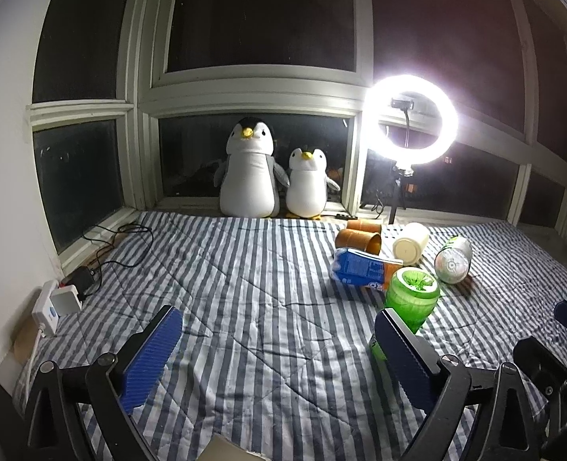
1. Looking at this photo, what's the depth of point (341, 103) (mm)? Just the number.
655
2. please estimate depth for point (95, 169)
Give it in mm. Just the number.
559
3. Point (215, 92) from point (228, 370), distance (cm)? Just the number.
71.9
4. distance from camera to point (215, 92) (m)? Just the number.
0.641
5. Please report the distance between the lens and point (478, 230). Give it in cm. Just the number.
66.9
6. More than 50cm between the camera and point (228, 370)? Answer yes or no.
No.
